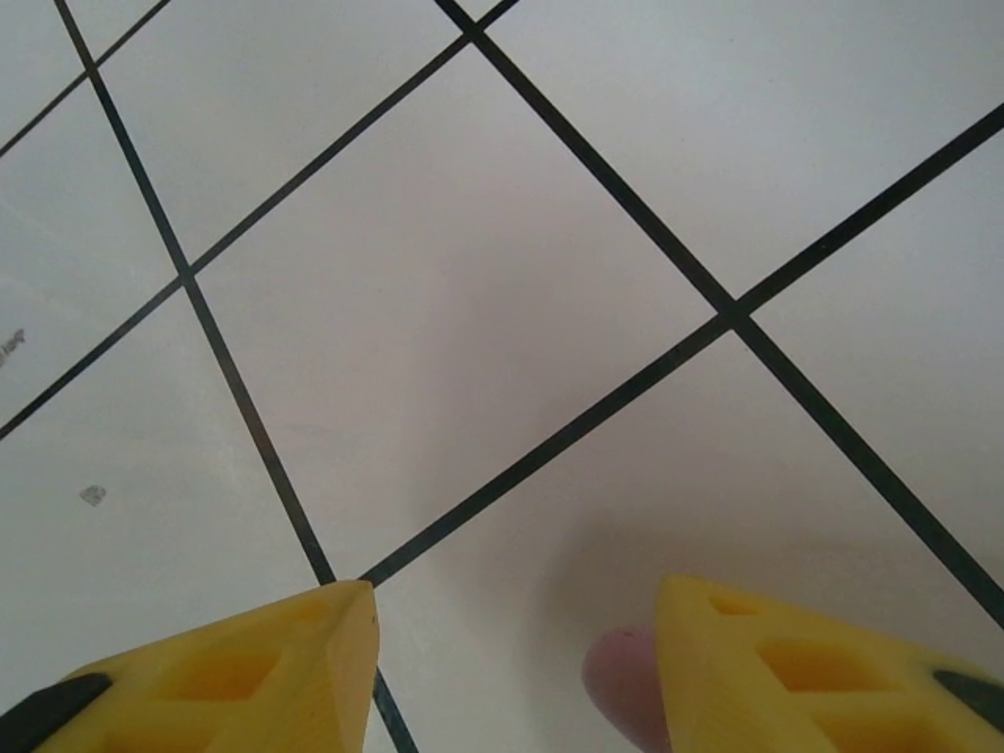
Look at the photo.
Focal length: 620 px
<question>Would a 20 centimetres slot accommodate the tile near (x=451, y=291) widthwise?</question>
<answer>yes</answer>
